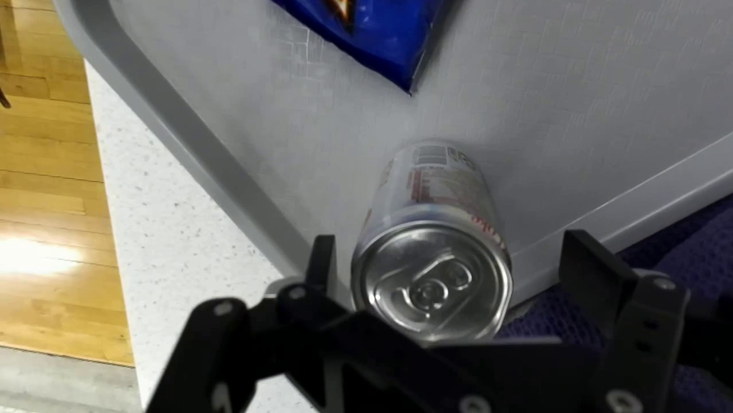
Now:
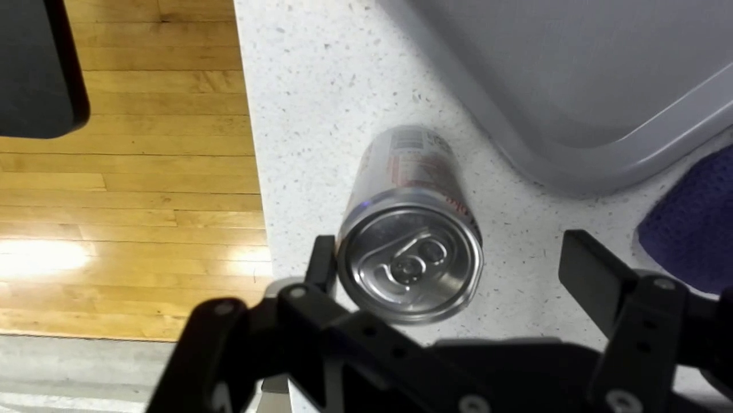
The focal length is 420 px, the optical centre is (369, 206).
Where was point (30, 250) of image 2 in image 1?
[5, 262]
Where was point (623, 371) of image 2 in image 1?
on the gripper
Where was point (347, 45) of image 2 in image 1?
[180, 199]
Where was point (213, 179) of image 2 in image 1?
hidden
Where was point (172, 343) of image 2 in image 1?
[131, 367]
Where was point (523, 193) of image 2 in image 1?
hidden
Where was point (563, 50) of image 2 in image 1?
[354, 225]
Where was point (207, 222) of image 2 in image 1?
hidden
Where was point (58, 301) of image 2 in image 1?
[26, 314]
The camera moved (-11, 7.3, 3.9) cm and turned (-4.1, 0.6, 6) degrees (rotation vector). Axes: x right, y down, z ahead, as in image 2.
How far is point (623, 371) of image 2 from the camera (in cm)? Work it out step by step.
Same point in image 1: it moves with the camera, so can't triangulate
Depth ≈ 7.8 cm
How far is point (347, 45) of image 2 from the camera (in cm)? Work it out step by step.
Same point in image 1: (180, 199)
Lens distortion: small
With the camera's turn undone = (180, 199) rotated by (4.1, -0.6, -6) degrees = (173, 189)
Shift in x = 173 − 347 = -174 px
Pixels from centre = 173 − 369 = -196 px
Depth = (focal length × move right − pixels from centre × move ahead) / shift = (420 × (-11) − (-196) × 3.9) / (-174) = (-4620 − (-764.4)) / (-174) = -3855.6 / (-174) = 22.2 cm
